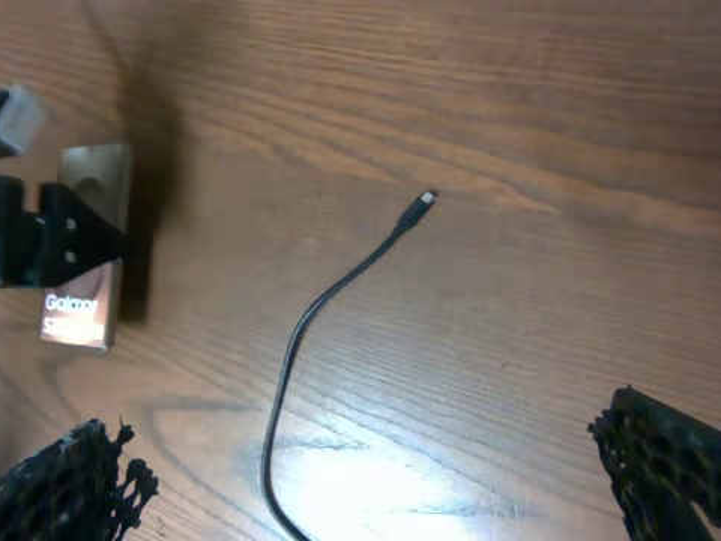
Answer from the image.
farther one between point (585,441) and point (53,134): point (53,134)
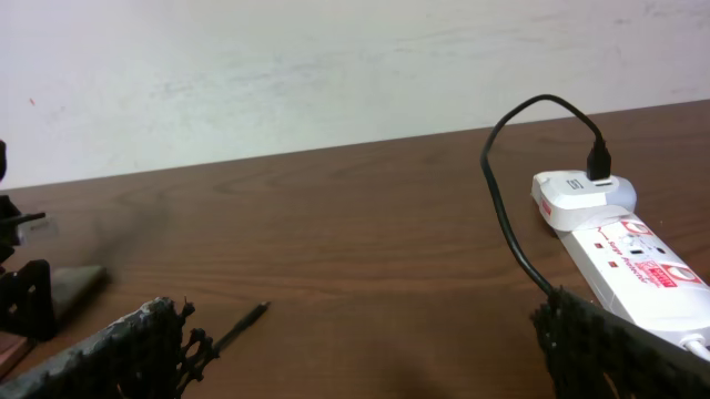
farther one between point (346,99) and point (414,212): point (346,99)
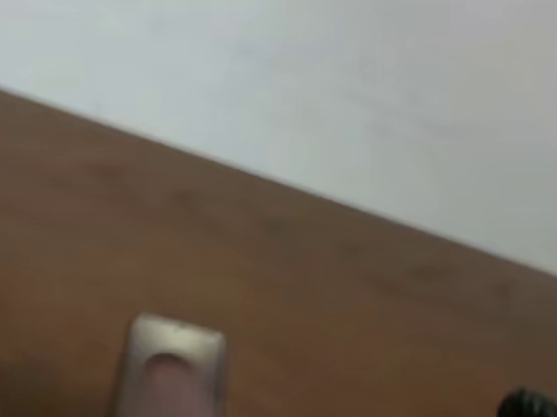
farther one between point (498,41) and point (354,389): point (498,41)
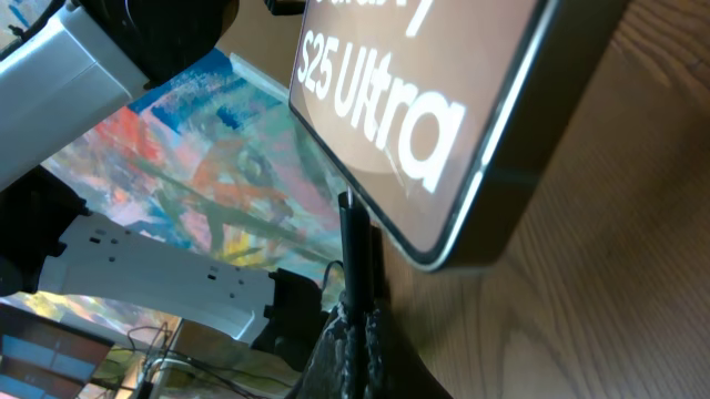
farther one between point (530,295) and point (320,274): point (320,274)
